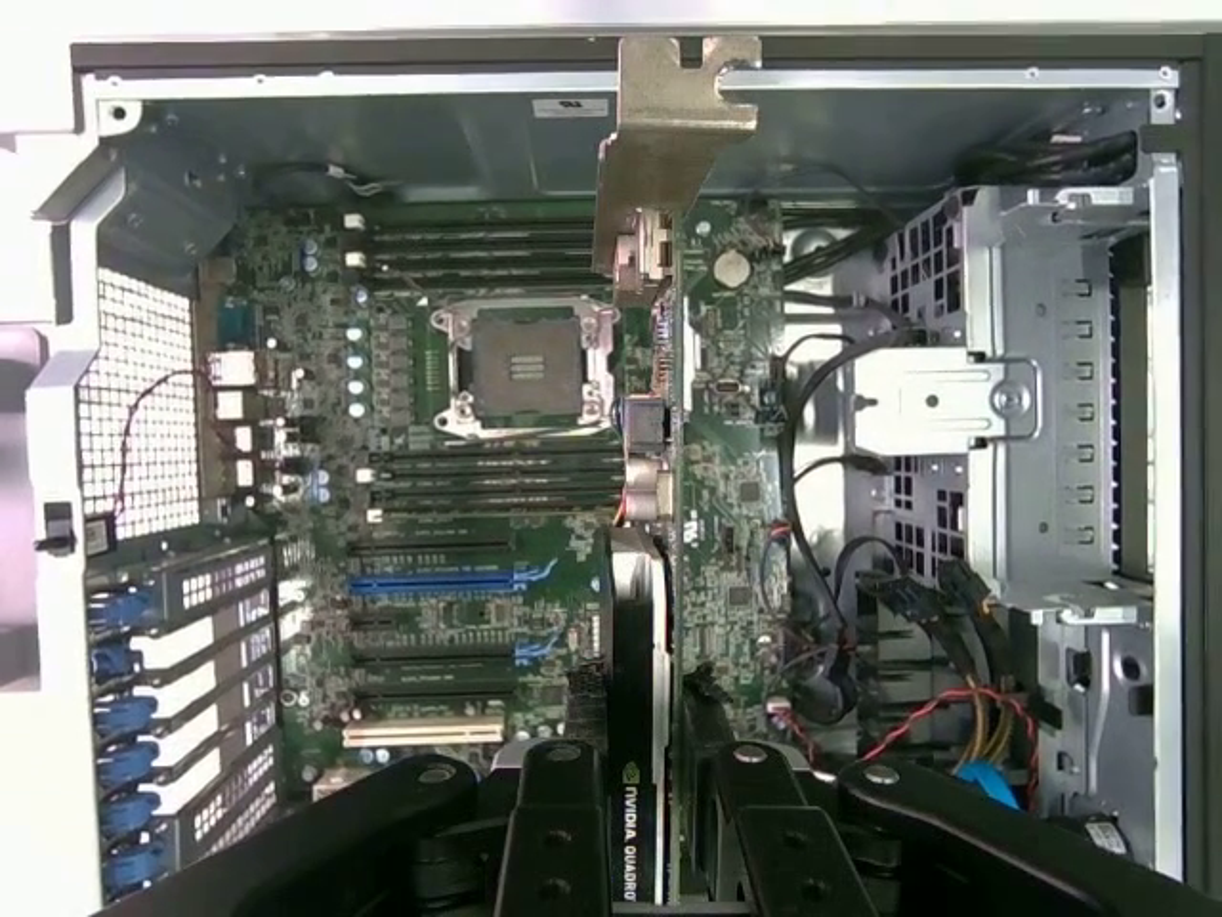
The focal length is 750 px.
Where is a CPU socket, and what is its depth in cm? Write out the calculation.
Pixel: (527, 358)
Opposite edges: (450, 369), (608, 366)
Apparent span = √((608 − 450)² + (369 − 366)²) = 158 px
True span ≈ 8.6 cm
Distance from the camera = focal length × true span / apparent span = 750 × 8.6 / 158 = 40.8 cm
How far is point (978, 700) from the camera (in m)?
0.334
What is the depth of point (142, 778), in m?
0.299
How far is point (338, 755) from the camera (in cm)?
41.5
